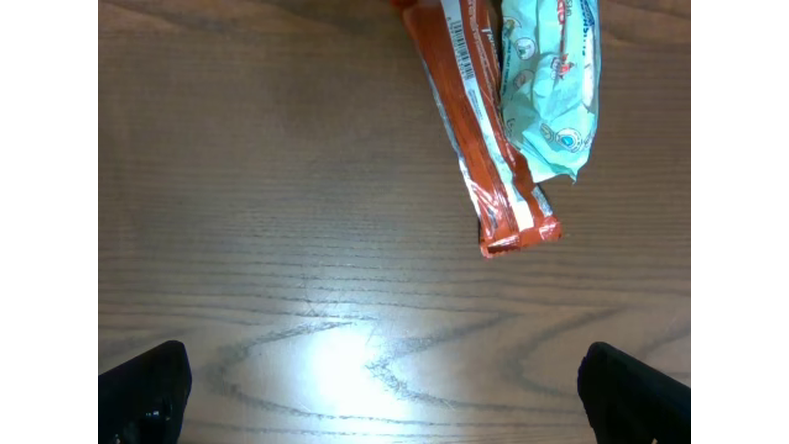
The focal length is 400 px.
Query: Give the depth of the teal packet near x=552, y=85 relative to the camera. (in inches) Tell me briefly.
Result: About 8.4 inches.
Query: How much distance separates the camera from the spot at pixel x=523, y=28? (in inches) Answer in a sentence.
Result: The depth is 8.4 inches.
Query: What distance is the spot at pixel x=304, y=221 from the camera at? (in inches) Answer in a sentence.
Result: It's 9.8 inches away.
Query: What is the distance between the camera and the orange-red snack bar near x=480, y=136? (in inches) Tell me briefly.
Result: Looks like 9.1 inches.
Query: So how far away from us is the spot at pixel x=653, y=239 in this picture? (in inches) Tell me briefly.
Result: Approximately 11.4 inches.
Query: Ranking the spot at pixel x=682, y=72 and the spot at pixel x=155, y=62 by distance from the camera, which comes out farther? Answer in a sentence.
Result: That's the spot at pixel x=682, y=72.
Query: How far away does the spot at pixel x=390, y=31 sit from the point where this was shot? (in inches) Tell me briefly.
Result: Close to 9.3 inches.
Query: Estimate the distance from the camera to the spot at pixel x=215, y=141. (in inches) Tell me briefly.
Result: 9.2 inches from the camera.
